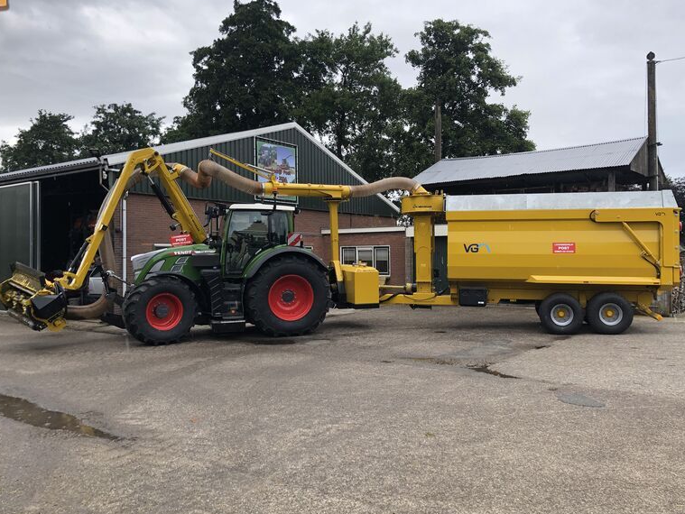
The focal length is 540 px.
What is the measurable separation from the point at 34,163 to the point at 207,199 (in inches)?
1602

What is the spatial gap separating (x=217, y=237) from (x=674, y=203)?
9.46 m

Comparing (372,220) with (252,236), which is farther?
(372,220)

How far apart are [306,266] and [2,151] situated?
5610cm

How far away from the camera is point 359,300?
11.9 m

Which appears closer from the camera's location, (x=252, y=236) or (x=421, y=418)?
(x=421, y=418)

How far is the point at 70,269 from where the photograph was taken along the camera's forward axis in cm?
1024

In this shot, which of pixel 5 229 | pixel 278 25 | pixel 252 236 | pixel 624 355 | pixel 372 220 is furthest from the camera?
pixel 278 25

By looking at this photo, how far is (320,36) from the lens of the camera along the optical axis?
43.0 meters

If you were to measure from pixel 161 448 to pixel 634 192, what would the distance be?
10.6 m

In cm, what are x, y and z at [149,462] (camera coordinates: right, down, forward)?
(-161, 171, 450)

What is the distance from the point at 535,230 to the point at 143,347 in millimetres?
8287

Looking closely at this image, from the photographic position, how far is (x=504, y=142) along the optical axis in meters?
36.3

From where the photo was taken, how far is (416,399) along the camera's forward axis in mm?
6237

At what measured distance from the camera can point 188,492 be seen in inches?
153

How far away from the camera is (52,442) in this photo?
5.07m

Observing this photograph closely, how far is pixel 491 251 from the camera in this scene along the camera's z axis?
11.6m

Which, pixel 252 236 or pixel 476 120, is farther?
pixel 476 120

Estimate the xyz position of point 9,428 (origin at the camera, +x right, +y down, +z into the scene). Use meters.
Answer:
(-3.41, 1.76, 5.54)

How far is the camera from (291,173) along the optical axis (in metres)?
22.0

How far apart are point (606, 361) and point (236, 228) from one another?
713cm

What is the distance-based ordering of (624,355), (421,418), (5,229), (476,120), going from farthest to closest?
(476,120), (5,229), (624,355), (421,418)

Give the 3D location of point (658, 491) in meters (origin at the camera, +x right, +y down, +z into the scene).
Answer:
(2.21, 1.64, 3.81)
